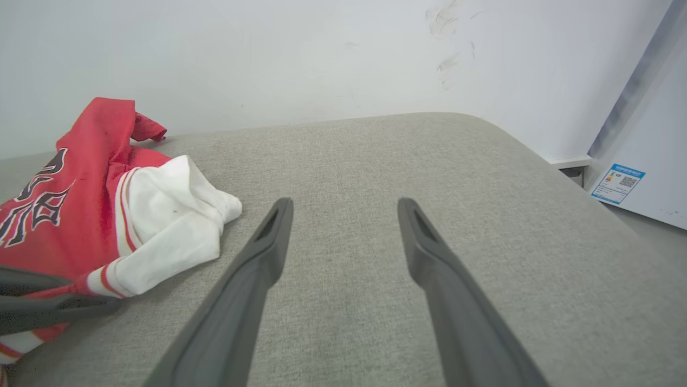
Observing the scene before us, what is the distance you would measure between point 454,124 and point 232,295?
1.258ft

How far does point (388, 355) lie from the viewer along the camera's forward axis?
14.7cm

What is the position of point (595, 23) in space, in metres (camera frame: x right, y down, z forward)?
(0.550, -0.372, 0.540)

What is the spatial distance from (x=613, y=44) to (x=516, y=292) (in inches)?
30.35

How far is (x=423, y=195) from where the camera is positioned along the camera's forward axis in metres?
0.247

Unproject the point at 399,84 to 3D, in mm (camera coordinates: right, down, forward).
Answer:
(120, -237, 566)

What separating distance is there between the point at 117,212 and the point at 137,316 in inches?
3.54

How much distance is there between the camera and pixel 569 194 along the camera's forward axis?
25.7cm

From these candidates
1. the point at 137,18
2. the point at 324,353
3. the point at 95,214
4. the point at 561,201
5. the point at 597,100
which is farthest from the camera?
the point at 597,100

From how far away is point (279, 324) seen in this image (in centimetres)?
15.8

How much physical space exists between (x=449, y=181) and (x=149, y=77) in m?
0.564

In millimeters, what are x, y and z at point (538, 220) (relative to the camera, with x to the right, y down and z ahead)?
(168, 24, 225)

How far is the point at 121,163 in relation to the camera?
0.821ft

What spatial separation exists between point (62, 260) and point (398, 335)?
227 mm

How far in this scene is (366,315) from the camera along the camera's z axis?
163 mm

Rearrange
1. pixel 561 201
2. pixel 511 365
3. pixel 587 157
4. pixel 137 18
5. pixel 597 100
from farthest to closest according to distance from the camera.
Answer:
1. pixel 587 157
2. pixel 597 100
3. pixel 137 18
4. pixel 561 201
5. pixel 511 365

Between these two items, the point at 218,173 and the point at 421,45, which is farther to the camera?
the point at 421,45

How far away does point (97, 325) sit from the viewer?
0.509 ft

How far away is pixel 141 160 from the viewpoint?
26.4cm

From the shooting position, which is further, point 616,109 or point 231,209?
point 616,109

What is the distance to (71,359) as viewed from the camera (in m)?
0.140

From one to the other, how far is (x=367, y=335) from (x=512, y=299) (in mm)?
98

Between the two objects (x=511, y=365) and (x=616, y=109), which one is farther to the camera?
(x=616, y=109)
